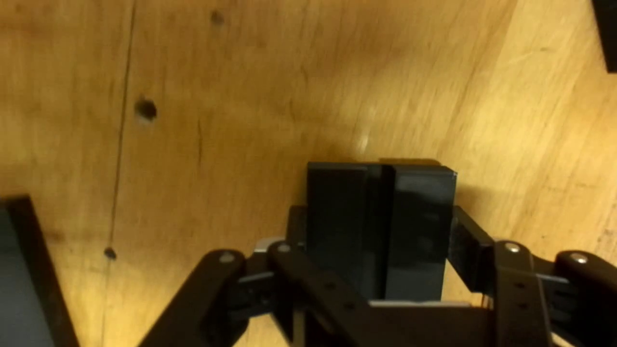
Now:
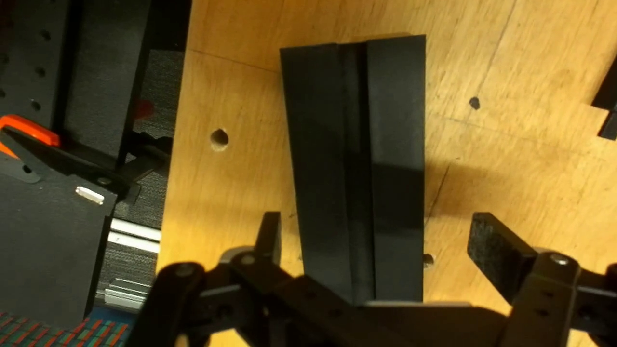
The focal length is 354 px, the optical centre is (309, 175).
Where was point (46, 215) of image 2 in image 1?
out of view
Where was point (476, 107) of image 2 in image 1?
[113, 255]
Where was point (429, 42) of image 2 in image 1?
[43, 198]
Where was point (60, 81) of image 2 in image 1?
out of view
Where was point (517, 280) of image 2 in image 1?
on the gripper
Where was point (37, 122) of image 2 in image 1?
out of view
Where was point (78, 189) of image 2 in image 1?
out of view
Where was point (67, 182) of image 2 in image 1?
out of view
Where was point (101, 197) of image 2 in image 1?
out of view
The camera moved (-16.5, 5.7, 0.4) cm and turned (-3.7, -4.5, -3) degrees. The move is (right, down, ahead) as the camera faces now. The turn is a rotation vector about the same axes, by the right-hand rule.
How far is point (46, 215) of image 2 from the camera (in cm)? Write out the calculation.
Same point in image 1: out of view, so can't triangulate
Depth by eye ≈ 29.5 cm
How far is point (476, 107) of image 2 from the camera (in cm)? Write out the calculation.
Same point in image 1: (113, 255)
Lens distortion: small
Without the rotation = (113, 255) rotated by (3.7, 4.5, 3) degrees = (147, 220)
Disparity in x = 147 - 476 = -329 px
Pixels from centre = 147 - 309 = -162 px
Depth = (focal length * move right - pixels from centre * move ahead) / disparity = (354 * (-16.5) - (-162) * 0.4) / (-329) = (-5841 - (-64.8)) / (-329) = -5776.2 / (-329) = 17.6 cm
